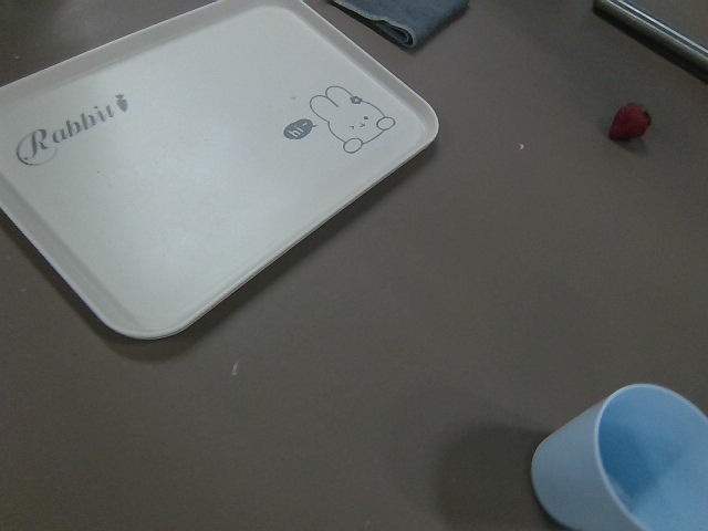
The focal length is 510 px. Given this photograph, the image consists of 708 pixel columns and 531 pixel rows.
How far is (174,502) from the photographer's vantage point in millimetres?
266

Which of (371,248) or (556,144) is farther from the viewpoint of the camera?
(556,144)

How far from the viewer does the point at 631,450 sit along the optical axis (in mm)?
299

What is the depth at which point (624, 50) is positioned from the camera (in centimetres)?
56.8

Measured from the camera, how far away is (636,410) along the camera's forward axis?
280 millimetres

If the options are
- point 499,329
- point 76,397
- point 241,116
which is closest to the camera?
point 76,397

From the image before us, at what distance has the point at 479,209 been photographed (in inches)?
16.08

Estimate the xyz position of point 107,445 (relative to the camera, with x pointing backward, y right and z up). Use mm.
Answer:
(-273, -131, -94)

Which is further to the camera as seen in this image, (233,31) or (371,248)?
(233,31)

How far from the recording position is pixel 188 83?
1.333ft

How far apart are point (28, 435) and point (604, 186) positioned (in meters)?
0.460

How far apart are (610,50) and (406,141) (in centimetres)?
30.4

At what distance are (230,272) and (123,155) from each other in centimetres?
11.9

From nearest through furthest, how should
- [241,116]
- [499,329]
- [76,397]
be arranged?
[76,397] → [499,329] → [241,116]

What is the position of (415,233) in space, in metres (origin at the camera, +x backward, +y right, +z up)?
(-0.383, 0.045, 0.026)

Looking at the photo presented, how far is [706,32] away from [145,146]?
0.671 meters

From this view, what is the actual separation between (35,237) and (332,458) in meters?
0.225

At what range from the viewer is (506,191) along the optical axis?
0.424 m

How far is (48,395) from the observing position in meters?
0.278

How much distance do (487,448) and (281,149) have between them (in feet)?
0.839

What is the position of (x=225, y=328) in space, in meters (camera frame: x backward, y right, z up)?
(-0.318, -0.080, -0.037)

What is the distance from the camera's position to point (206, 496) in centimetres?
27.1
